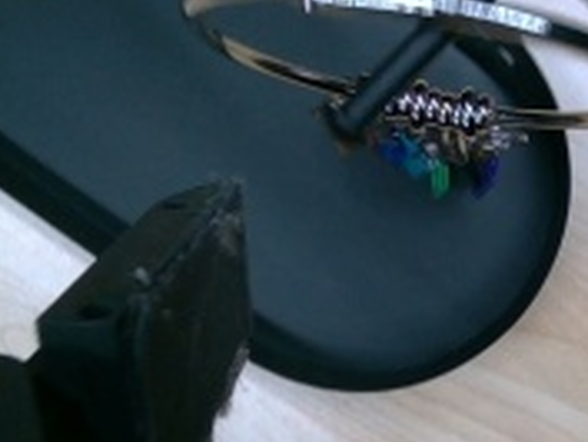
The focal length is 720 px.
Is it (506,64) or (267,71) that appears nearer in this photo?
(506,64)

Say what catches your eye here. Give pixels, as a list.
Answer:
- rack peg (406,64)

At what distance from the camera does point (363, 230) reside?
0.29 metres

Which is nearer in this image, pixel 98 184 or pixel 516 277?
pixel 516 277

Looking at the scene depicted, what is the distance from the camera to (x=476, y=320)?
0.28 metres

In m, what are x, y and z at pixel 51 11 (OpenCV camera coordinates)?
(-0.096, -0.085, 0.313)

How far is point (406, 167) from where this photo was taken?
280mm

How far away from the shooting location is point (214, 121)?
0.988ft

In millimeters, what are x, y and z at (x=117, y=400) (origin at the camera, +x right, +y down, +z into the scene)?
(-16, 17, 72)

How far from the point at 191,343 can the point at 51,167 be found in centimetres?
24.5

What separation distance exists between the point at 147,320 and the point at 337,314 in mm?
221

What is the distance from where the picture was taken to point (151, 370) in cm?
7.4

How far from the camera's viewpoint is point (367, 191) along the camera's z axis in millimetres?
289

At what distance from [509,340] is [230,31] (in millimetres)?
167

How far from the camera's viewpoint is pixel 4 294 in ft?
1.04

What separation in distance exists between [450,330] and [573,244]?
0.06 metres

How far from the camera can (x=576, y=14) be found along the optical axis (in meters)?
0.27

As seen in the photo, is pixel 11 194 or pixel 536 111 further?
pixel 11 194
